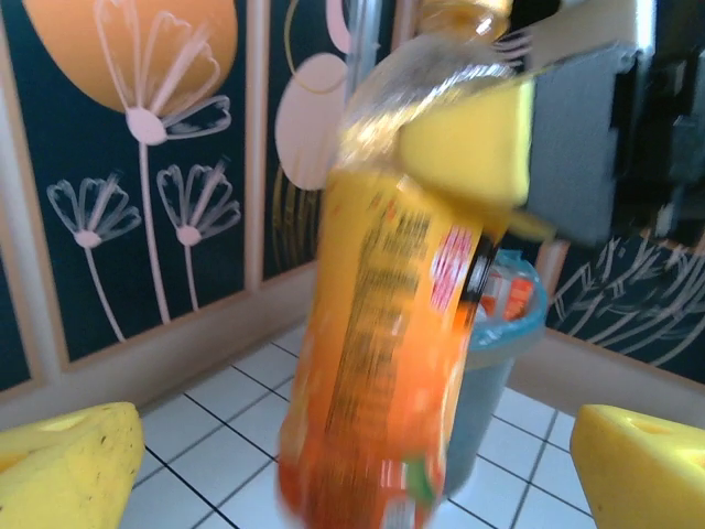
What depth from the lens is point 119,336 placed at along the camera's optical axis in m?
0.620

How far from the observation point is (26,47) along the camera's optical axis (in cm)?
43.3

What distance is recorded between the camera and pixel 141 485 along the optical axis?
53.7cm

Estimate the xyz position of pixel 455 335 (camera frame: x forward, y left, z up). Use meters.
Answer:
(0.142, -0.034, -0.022)

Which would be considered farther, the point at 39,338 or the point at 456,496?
the point at 456,496

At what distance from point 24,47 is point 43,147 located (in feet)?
0.317

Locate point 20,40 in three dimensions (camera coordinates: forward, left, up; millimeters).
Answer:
(427, 326, 224)

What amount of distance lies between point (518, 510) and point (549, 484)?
0.076 metres

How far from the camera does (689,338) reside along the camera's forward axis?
674 mm

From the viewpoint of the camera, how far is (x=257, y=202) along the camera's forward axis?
764 mm

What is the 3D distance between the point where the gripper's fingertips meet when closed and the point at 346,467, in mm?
56

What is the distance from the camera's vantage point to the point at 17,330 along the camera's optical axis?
50.5 centimetres

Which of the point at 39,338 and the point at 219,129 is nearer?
the point at 39,338

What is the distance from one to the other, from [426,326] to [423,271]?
17 millimetres

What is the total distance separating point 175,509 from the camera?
519mm

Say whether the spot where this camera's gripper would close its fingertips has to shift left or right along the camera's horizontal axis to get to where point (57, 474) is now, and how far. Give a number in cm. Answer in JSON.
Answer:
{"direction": "left", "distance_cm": 4.8}

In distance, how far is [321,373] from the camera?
145 mm

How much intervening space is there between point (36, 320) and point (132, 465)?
1.778ft

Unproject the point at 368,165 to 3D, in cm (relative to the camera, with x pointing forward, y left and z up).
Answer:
(13.5, -0.6, 3.1)

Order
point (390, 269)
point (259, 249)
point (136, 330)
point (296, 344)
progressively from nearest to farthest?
point (390, 269)
point (136, 330)
point (259, 249)
point (296, 344)

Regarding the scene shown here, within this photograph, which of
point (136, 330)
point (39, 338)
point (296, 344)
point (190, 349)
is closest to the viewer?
point (39, 338)

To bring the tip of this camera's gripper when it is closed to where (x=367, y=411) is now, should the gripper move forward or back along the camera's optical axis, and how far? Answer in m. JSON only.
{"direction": "forward", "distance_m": 0.044}

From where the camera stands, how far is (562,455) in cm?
66.0

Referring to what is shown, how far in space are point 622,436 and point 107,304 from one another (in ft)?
2.091

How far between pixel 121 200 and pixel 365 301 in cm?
52.9

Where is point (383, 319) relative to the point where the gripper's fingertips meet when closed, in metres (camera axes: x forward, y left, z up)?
(0.041, -0.009, 0.018)

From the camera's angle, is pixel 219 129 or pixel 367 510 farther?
pixel 219 129
